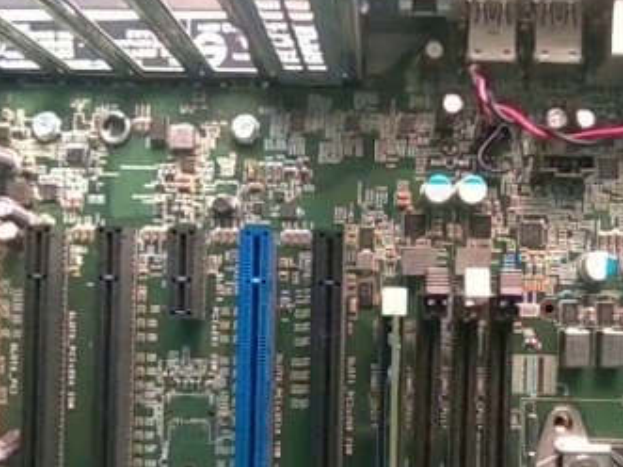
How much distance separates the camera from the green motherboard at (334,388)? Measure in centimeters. 20.6 centimeters
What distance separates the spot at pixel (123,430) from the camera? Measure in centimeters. 20.9 centimeters
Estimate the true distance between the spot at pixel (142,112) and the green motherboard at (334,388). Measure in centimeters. 9.8 centimeters
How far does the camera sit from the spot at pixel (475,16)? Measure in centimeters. 20.0 centimeters
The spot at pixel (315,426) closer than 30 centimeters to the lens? Yep
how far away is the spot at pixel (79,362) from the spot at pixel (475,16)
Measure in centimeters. 14.8 centimeters
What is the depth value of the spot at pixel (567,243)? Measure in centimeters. 20.9 centimeters
